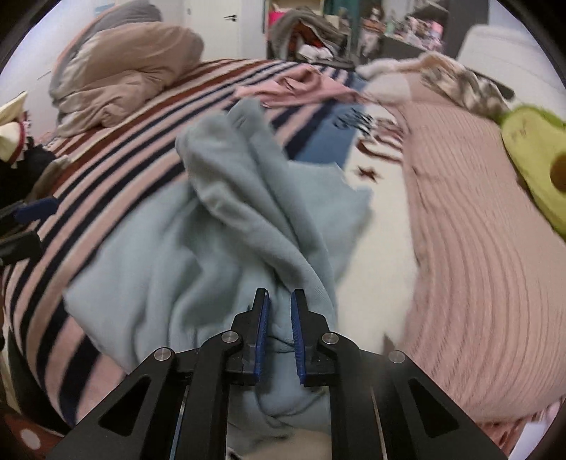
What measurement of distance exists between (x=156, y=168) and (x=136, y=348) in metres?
0.258

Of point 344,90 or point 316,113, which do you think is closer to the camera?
point 316,113

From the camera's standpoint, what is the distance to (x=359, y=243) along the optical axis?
206mm

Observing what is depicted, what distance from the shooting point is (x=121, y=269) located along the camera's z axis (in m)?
0.128

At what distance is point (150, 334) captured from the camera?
4.52 inches

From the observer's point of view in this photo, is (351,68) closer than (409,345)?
No

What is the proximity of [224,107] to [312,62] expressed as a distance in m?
1.437

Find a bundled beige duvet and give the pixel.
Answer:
(123, 70)

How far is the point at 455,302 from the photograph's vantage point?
111mm

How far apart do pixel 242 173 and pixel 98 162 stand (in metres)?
0.394

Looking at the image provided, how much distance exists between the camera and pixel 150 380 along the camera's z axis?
0.174 ft

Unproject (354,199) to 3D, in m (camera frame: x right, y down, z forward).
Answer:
(0.083, -0.045, 0.225)

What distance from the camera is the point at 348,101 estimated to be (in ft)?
1.530

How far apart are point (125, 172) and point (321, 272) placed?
0.330 meters

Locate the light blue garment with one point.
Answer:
[226, 219]

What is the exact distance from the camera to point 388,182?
26.6cm

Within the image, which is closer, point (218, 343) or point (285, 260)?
point (218, 343)

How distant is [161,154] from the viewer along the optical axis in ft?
0.988

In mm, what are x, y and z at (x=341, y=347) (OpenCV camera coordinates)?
(23, 39, 70)
